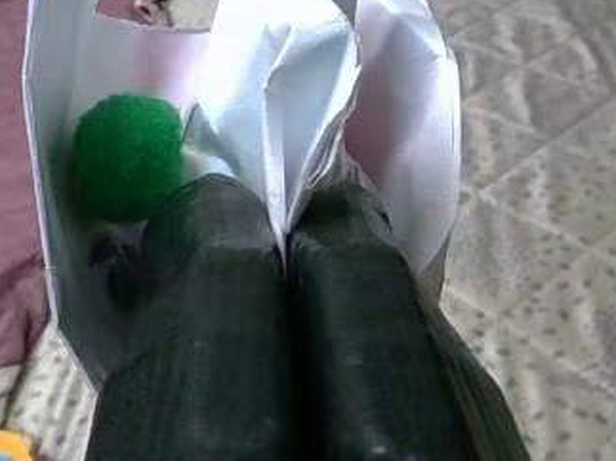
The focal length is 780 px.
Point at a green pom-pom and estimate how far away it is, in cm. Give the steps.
Pixel: (126, 140)
Endpoints: (127, 96), (127, 221)
Span in pixels = 221 − 96 = 125 px
Actual span ≈ 1.6 cm
Distance = focal length × actual span / span in pixels = 780 × 1.6 / 125 = 10.0 cm
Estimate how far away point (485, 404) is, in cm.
6.4
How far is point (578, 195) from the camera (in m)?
0.62
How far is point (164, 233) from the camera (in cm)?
9.1
